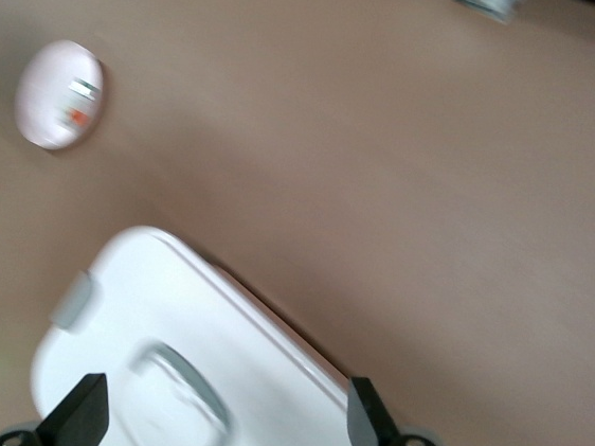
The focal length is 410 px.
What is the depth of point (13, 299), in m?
0.71
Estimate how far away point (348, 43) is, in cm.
51.1
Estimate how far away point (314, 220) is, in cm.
49.6
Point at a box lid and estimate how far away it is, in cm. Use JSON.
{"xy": [129, 288], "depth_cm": 40.3}
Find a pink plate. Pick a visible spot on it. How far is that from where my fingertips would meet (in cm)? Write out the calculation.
Where the fingertips would meet: pixel (231, 386), depth: about 16.4 cm
Pink plate: pixel (61, 92), depth: about 72.5 cm
Ahead = object depth - fingertip depth = 72.5 - 16.4 = 56.1 cm
Right of the fingertips: about -34.0 cm
Down from the fingertips: about -31.7 cm
Straight-line distance = sqrt(ahead^2 + right^2 + down^2) = sqrt(56.1^2 + (-34.0)^2 + (-31.7)^2) = 72.9 cm
